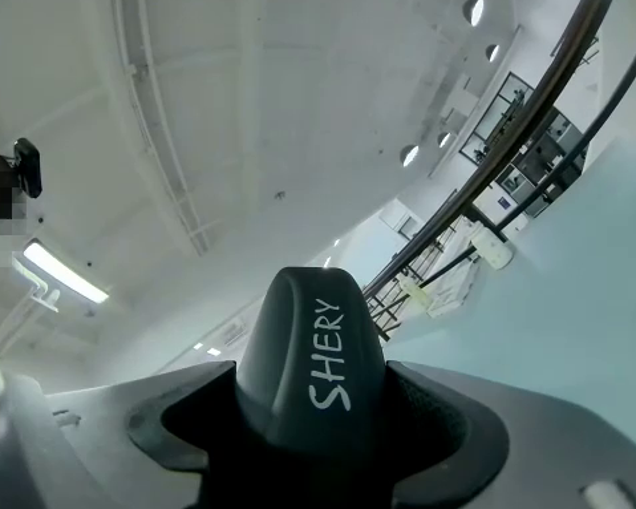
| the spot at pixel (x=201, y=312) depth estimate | 308 centimetres |
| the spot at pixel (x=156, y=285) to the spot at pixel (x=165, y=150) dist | 229 centimetres |
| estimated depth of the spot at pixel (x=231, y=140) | 248 centimetres |
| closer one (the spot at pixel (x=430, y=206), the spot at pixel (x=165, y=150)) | the spot at pixel (x=165, y=150) |
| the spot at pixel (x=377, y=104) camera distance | 383 centimetres |
